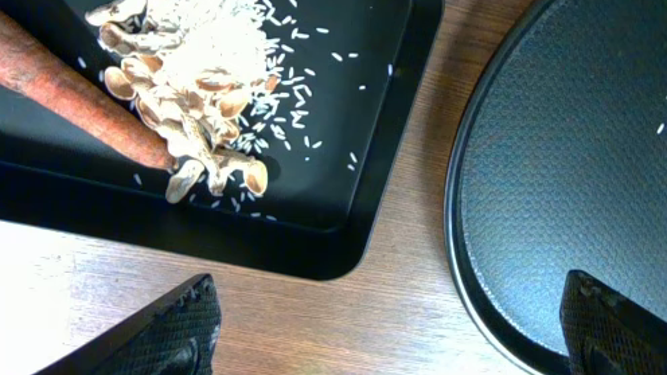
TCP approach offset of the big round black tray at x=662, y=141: 8 inches
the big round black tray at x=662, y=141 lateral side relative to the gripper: right
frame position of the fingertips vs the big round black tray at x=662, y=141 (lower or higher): lower
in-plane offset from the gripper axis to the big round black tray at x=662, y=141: 7 inches to the right, 2 inches down
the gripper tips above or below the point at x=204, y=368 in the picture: above
